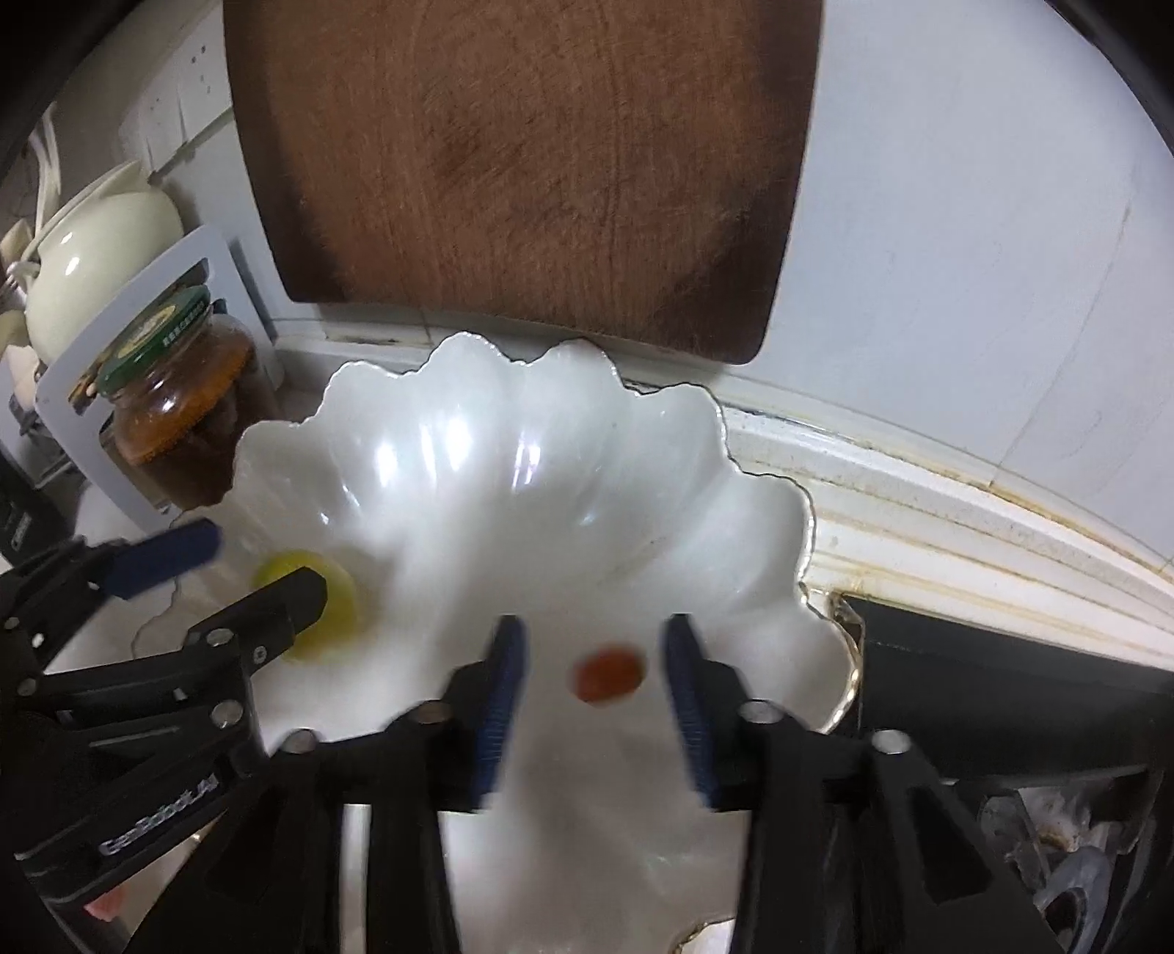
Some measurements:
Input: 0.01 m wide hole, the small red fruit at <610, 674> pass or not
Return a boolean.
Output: false
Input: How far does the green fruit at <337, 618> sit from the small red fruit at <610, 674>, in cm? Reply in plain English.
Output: In the real scene, the small red fruit at <610, 674> and the green fruit at <337, 618> are separated by 11.4 cm, point to point.
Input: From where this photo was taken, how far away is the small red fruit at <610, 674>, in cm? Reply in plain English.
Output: The depth of the small red fruit at <610, 674> is 17.6 cm.
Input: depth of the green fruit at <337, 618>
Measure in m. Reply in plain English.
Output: The green fruit at <337, 618> has a depth from the camera of 0.159 m.
